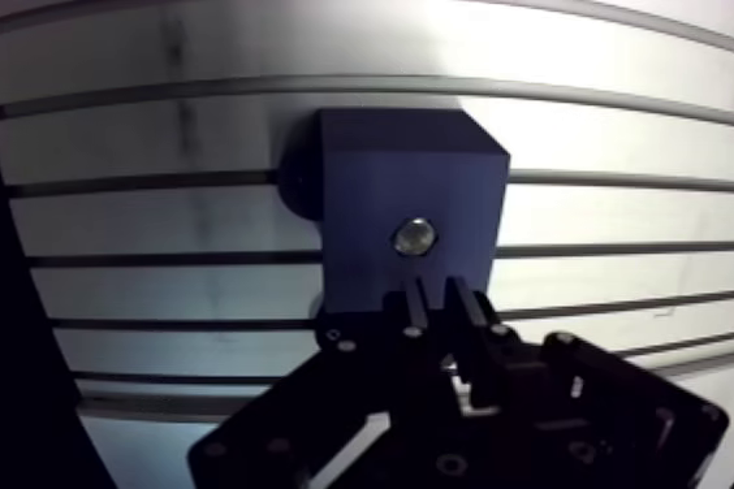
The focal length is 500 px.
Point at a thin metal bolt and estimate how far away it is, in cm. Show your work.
Position in the image: (414, 238)
Opposite edges: (400, 252), (429, 223)
Apparent span = √((429 − 400)² + (252 − 223)²) = 41 px
True span ≈ 1.7 cm
Distance from the camera = focal length × true span / apparent span = 500 × 1.7 / 41 = 20.7 cm
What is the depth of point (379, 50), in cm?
23.0
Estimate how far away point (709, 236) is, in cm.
30.1
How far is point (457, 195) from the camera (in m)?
0.197
